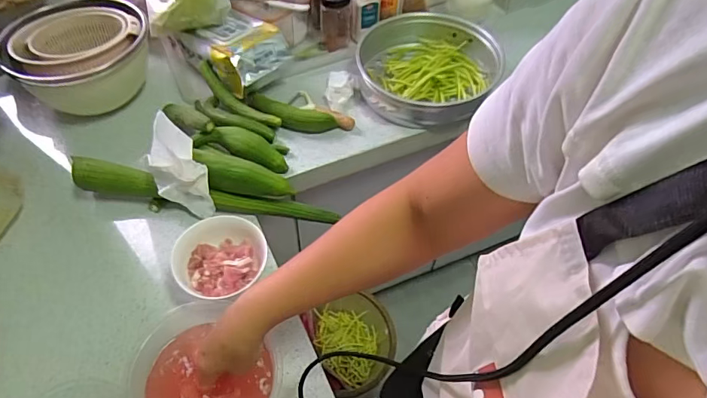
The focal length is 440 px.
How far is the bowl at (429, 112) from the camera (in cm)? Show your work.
Edges: (355, 69), (504, 69)
Physical size ~ 27.9 cm
Size in the image = 504 - 355 = 149 px
Depth = focal length * physical size / size in the image = 440 * 27.9 / 149 = 82.4 cm
